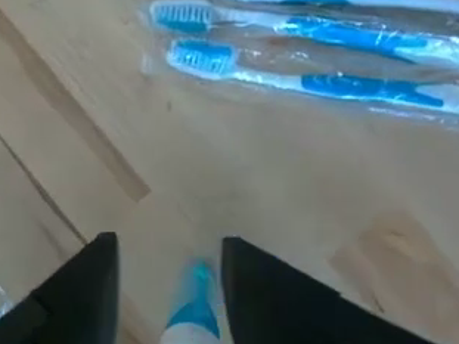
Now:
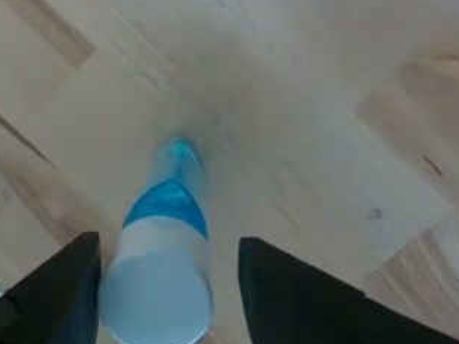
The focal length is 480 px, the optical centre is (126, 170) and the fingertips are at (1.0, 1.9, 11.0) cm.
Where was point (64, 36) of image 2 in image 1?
[129, 178]
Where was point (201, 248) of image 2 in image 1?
out of view
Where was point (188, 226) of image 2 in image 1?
[208, 332]
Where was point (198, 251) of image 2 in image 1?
out of view
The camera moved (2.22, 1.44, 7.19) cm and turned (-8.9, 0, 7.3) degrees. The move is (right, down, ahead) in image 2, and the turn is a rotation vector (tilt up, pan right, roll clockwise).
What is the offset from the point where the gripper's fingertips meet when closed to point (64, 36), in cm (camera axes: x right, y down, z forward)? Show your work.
In image 1: (129, 178)
Lens distortion: small
With the camera's turn undone = (129, 178) rotated by (8.9, 0, -7.3) degrees = (125, 103)
Shift in y = 103 - 36 = 67 px
Pixels from centre = 103 - 170 = -67 px
Depth = (focal length × move down - pixels from centre × move ahead) / shift = (480 × 1.44 - (-67) × 7.19) / 67 = (691.2 - (-481.73)) / 67 = 1172.93 / 67 = 17.5 cm
Right of the camera = (x - centre x) × depth / focal length = (64 - 126) × 17.5 / 480 = -2.3 cm
Down from the camera = (y - centre y) × depth / focal length = (36 - 170) × 17.5 / 480 = -4.9 cm
Offset = (right, down, depth) - fingertips = (-2.3, -4.9, 17.5) - (1.0, 1.9, 11.0) = (-3.3, -6.8, 6.5) cm
Would closing now pinch that exact spot? no
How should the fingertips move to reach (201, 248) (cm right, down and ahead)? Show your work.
In image 1: out of view, so can't triangulate
Depth ≈ 9.7 cm
Right of the camera = (x - centre x) × depth / focal length = (201 - 126) × 9.7 / 480 = 1.5 cm
Down from the camera = (y - centre y) × depth / focal length = (248 - 170) × 9.7 / 480 = 1.6 cm
Offset = (right, down, depth) - fingertips = (1.5, 1.6, 9.7) - (1.0, 1.9, 11.0) = (0.5, -0.3, -1.3) cm
Would closing now pinch that exact spot? yes
